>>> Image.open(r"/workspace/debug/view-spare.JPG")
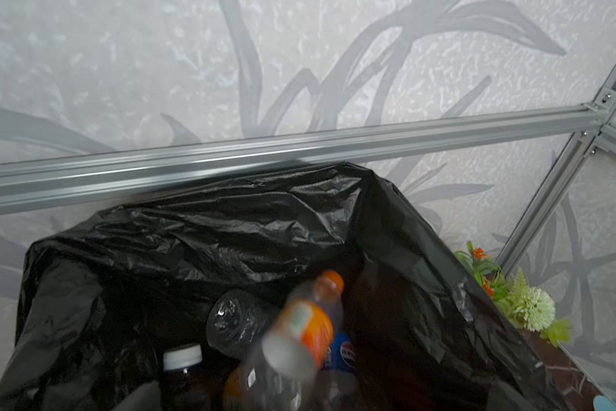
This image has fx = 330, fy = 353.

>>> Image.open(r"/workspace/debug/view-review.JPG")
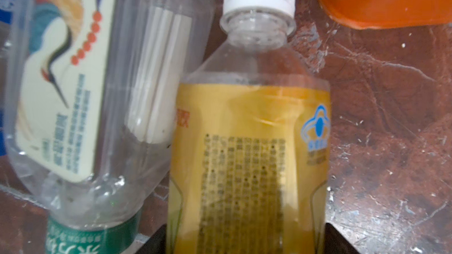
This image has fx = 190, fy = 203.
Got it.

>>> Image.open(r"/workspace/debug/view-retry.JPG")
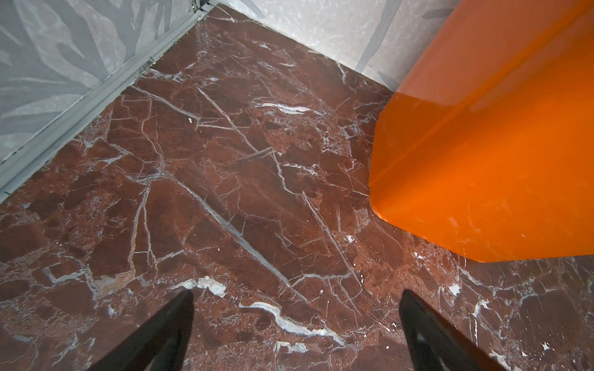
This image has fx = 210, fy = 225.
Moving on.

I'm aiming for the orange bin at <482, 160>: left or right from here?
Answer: Right
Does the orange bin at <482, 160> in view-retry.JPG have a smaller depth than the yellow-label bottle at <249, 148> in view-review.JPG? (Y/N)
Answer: N
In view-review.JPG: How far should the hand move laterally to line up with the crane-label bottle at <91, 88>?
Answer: 50 mm left
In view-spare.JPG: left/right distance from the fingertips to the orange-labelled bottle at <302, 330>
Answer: 17 mm left
